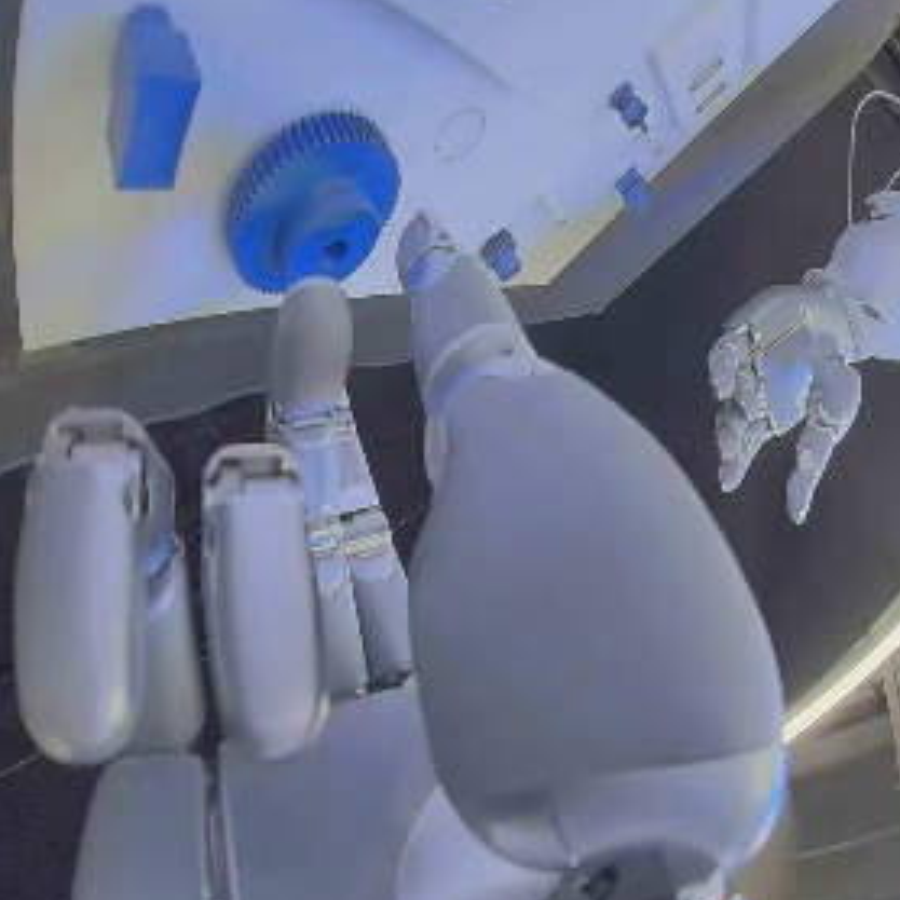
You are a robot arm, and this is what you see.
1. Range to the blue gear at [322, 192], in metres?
About 0.117 metres.
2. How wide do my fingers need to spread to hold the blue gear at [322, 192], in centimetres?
5.5 centimetres wide.
